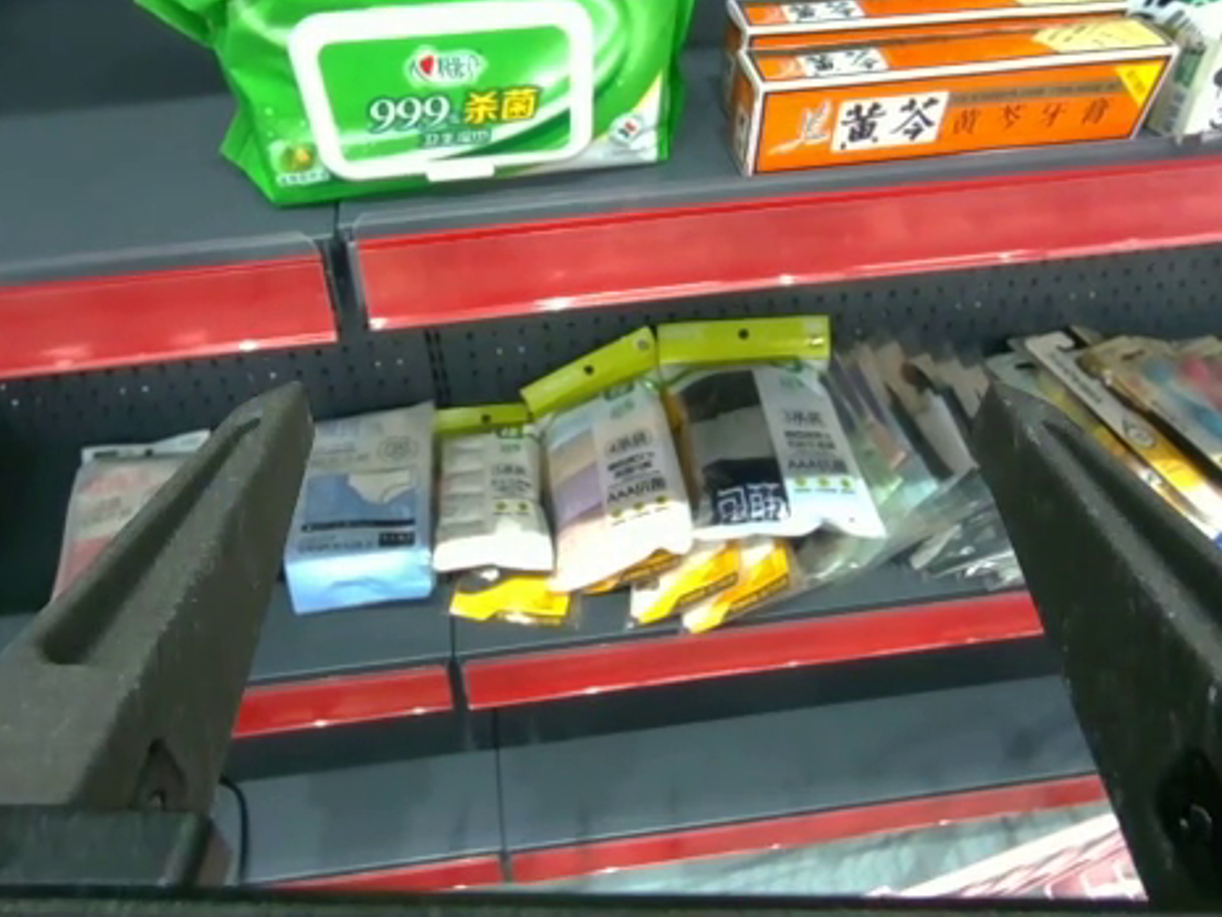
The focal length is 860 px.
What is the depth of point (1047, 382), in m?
0.805
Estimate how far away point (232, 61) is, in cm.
33.5
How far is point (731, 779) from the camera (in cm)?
97.6
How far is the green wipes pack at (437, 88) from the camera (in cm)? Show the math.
Physical size ≈ 18.2 cm
Opposite edges: (232, 88), (676, 88)
Size in the image = 676 - 232 = 444 px
Depth = focal length × physical size / size in the image = 860 × 18.2 / 444 = 35.3 cm
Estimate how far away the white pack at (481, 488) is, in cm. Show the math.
Physical size ≈ 8.5 cm
Opposite edges: (440, 488), (540, 488)
Size in the image = 540 - 440 = 100 px
Depth = focal length × physical size / size in the image = 860 × 8.5 / 100 = 73.1 cm
